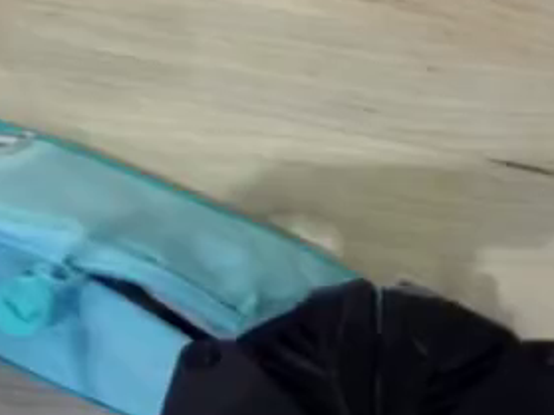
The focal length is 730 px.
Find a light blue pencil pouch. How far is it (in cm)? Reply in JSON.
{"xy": [78, 265], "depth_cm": 20.8}
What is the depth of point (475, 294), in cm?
31.1
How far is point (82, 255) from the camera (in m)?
0.207
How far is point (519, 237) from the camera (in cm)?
31.2
